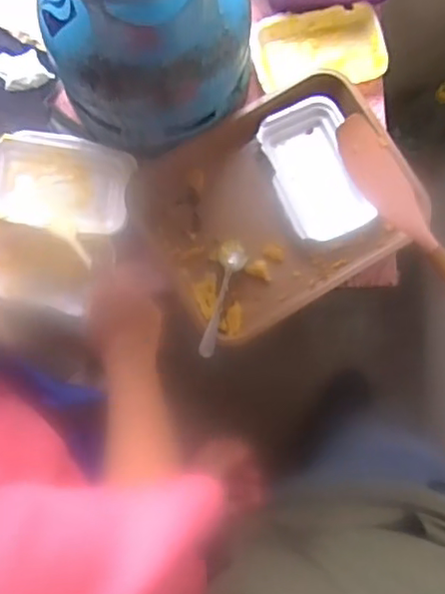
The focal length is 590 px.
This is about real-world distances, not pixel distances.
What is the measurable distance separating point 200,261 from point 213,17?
0.296m

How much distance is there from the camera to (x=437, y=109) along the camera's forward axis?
1493 millimetres

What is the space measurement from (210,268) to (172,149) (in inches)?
7.05

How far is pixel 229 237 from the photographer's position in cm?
87.5

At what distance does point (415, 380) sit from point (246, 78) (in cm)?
91.7

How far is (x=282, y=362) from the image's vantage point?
4.950ft

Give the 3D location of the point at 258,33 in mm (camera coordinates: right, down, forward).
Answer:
(57, -400, 984)

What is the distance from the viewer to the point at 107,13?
0.698 metres

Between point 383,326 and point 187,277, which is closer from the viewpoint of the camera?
point 187,277

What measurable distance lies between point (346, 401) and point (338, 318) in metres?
0.228

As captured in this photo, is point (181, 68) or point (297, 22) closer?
point (181, 68)

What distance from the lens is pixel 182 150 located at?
0.891 metres

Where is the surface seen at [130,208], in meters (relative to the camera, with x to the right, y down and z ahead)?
(-0.130, -0.121, 0.861)

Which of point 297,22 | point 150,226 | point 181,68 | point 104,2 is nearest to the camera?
point 104,2

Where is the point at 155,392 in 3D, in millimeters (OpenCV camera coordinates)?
(-66, 95, 569)

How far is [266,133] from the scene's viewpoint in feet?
2.972

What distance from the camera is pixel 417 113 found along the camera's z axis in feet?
5.076

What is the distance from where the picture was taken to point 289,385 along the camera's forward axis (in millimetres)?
1519

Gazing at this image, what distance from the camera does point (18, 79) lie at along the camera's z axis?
948 mm

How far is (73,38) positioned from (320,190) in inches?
14.98

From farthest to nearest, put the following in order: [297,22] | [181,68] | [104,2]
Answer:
[297,22]
[181,68]
[104,2]

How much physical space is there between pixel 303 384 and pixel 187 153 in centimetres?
81.5
